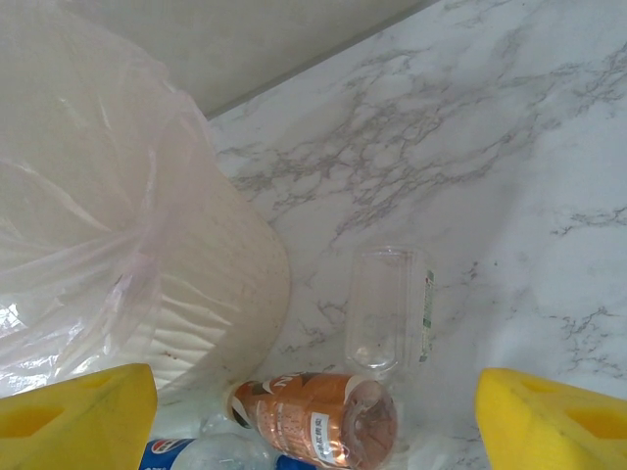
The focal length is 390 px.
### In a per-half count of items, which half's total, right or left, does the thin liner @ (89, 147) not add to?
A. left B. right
B

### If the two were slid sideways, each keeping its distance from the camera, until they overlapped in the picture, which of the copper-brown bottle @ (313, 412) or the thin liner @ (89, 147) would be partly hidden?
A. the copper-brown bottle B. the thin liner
A

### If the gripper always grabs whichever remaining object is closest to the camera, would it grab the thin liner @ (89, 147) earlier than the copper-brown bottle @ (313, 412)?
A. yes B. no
A

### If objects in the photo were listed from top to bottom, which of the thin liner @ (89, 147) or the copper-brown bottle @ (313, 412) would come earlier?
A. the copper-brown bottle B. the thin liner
B

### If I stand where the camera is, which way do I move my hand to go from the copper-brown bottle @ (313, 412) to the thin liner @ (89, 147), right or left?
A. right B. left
B

